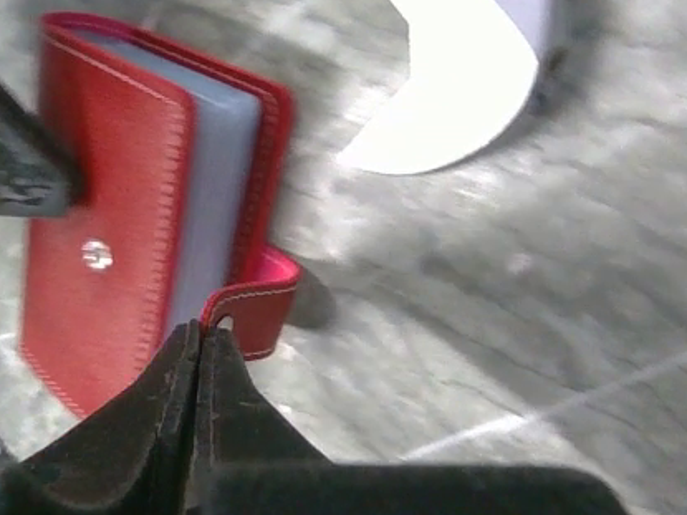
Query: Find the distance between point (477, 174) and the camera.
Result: 15.2 centimetres
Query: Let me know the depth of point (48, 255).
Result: 19.3 centimetres
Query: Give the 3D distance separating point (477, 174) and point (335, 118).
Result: 3.6 centimetres
